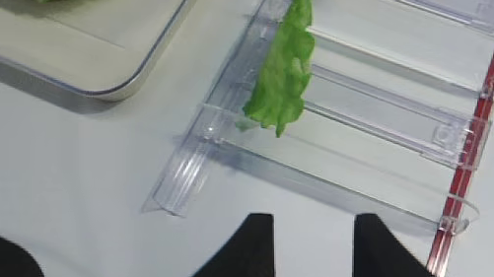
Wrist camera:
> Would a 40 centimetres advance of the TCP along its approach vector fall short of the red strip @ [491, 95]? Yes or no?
no
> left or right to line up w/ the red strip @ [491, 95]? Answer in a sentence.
With the gripper as reference, the red strip @ [491, 95] sits to the right.
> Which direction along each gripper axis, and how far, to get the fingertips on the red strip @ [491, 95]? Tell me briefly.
It's 12.8 centimetres right, 3.1 centimetres down and 23.1 centimetres forward.
